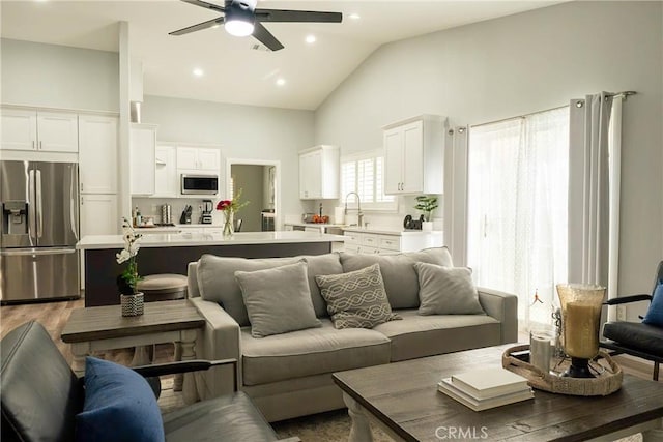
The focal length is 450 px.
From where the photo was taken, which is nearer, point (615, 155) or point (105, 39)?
point (615, 155)

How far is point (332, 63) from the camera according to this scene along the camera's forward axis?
7.21m

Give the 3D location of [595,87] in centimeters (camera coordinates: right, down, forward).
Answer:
(228, -115, 392)

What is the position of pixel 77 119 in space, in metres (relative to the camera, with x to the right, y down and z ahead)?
(-3.41, -1.36, 6.09)

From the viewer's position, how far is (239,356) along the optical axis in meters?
2.32

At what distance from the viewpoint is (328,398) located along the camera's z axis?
257cm

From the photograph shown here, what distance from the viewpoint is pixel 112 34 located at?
5.96 metres

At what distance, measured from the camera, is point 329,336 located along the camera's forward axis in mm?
2617

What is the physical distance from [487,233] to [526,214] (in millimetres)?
580

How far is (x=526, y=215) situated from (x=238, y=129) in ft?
18.0

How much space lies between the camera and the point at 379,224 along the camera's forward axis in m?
7.01

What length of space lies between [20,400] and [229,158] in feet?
24.3

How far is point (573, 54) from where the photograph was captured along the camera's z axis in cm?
413

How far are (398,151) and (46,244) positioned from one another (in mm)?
4658

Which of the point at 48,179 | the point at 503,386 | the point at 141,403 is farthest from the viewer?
the point at 48,179

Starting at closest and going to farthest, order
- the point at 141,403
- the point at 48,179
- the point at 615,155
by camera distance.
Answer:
the point at 141,403 < the point at 615,155 < the point at 48,179

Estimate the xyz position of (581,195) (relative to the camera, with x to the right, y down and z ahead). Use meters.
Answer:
(2.13, -0.22, 3.87)

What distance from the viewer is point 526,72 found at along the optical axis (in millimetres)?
4590

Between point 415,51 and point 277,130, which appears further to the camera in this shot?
point 277,130

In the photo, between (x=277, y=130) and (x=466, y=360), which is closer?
(x=466, y=360)

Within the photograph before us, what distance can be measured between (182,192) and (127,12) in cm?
290

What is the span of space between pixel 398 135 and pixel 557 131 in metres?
2.12

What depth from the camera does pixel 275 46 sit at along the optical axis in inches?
163
